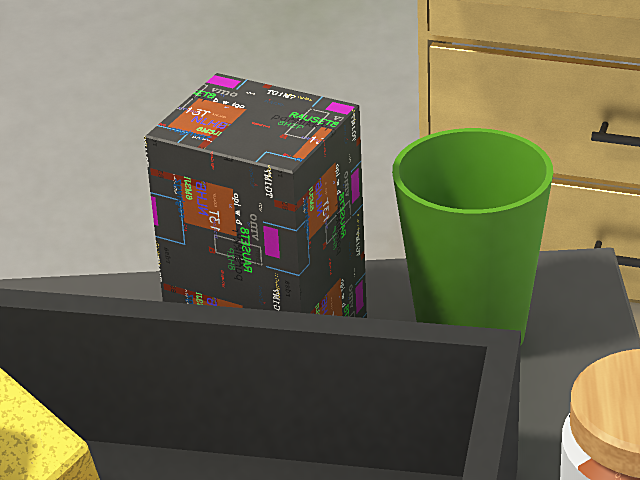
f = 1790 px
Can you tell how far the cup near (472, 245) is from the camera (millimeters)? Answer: ~794 mm
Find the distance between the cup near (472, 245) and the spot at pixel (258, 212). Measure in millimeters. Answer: ~100 mm
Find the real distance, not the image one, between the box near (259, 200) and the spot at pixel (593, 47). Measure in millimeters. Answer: ~1354 mm
